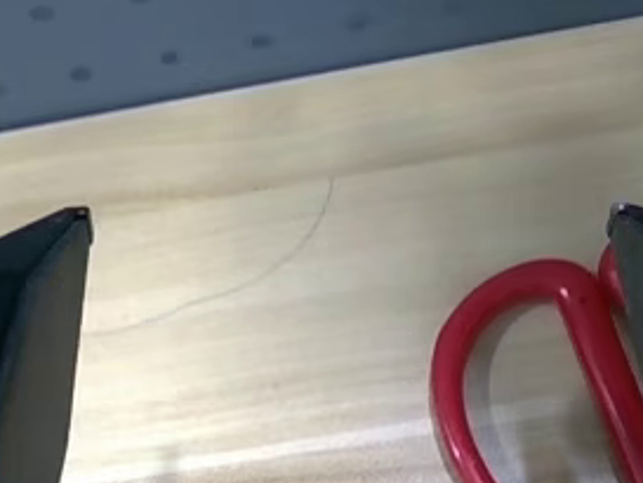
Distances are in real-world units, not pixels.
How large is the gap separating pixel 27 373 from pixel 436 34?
15.2 cm

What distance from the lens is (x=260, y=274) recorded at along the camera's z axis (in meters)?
0.218

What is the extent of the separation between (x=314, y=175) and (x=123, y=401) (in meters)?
0.070

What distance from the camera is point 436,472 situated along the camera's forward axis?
189mm

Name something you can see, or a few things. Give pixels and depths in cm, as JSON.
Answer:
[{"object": "scissors", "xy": [451, 380], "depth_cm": 18.8}]

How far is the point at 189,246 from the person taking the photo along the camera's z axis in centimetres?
22.6

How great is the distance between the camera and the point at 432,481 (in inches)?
7.40

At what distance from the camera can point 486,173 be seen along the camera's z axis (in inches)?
8.58

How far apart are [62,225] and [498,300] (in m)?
0.105

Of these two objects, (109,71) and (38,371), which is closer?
(38,371)

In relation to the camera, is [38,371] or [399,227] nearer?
[38,371]

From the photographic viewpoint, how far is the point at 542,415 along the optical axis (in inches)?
7.54

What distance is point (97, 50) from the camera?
21.1cm

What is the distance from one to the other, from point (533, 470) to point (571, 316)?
0.104 ft

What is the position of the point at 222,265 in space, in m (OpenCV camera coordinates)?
(-0.023, 0.006, 0.221)

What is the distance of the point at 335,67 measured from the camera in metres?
0.229

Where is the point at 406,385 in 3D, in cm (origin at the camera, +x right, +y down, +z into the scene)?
(1.8, 3.0, 19.8)
